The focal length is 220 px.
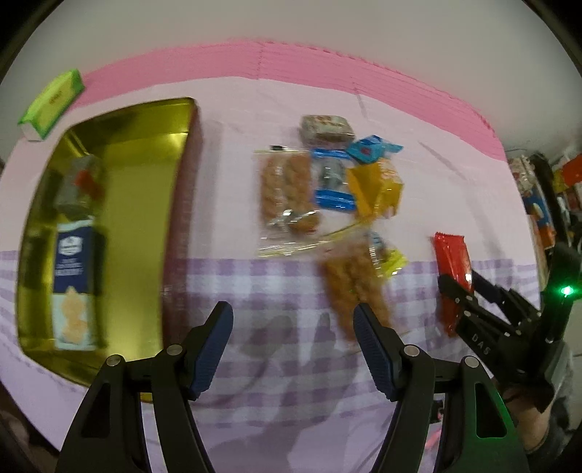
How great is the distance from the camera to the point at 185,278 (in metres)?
0.159

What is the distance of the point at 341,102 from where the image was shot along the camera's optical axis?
0.251 meters

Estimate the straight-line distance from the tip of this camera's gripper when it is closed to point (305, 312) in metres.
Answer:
0.043

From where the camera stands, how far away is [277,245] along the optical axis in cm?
18.0

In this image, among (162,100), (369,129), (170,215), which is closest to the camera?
(170,215)

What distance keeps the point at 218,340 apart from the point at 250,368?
81 mm

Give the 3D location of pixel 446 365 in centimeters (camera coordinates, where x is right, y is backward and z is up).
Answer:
(5.9, -6.1, -4.5)

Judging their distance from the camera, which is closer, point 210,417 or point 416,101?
point 210,417

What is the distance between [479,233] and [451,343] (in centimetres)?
16.0

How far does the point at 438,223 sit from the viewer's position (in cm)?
21.8

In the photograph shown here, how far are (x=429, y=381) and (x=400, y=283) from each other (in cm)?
14.7

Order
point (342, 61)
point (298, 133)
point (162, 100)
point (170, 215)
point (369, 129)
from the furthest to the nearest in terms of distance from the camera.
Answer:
point (342, 61) → point (369, 129) → point (298, 133) → point (162, 100) → point (170, 215)

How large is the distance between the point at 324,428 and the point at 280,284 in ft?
0.436

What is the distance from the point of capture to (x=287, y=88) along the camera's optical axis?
24.3cm

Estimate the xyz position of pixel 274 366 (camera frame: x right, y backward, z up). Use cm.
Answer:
(-1.3, -15.3, -9.1)

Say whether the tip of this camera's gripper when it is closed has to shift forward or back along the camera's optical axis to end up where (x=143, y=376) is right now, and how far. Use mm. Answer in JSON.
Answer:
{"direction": "back", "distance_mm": 73}

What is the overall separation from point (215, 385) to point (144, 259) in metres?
0.117

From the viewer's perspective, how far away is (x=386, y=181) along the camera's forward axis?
176mm

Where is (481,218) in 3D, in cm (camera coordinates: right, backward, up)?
(27.8, -24.1, 4.0)

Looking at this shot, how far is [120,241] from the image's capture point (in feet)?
0.515

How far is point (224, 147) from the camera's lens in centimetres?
20.0

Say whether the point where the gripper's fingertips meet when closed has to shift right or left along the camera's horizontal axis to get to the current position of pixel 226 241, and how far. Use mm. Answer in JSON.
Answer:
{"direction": "left", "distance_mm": 52}

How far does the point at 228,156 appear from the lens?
197mm

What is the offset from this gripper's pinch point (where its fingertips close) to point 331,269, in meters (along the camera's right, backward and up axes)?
(0.031, -0.040, 0.017)

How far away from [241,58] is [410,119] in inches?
11.06

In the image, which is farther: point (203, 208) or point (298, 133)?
point (298, 133)

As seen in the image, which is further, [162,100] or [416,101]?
[416,101]
